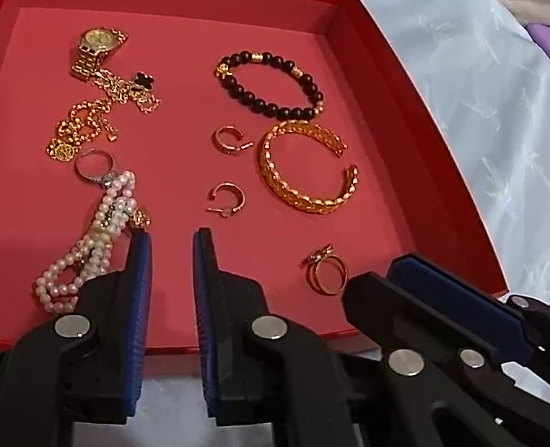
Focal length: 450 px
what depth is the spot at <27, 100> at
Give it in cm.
20.5 centimeters.
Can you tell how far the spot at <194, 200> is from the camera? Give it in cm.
21.5 centimeters.
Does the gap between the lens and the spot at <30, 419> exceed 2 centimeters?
Yes.
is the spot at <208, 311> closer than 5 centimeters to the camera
No.
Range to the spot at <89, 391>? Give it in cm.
7.0 centimeters.
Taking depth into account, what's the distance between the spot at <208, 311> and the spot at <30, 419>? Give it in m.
0.043 meters.
